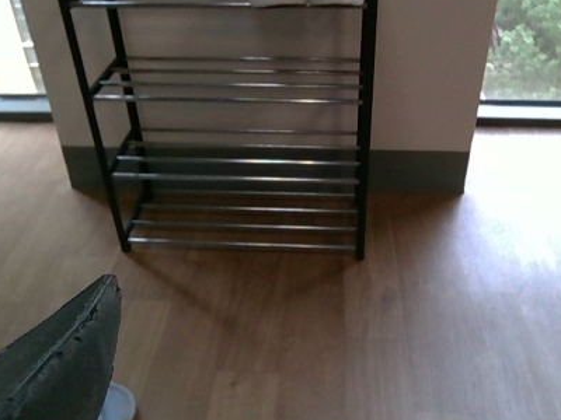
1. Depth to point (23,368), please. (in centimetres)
7.7 centimetres.
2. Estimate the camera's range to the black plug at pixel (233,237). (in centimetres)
I'd need a view that shows the black plug, and this one doesn't.
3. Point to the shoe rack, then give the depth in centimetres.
(368,107), 91.6 centimetres
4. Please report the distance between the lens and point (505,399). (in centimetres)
86.3 centimetres.
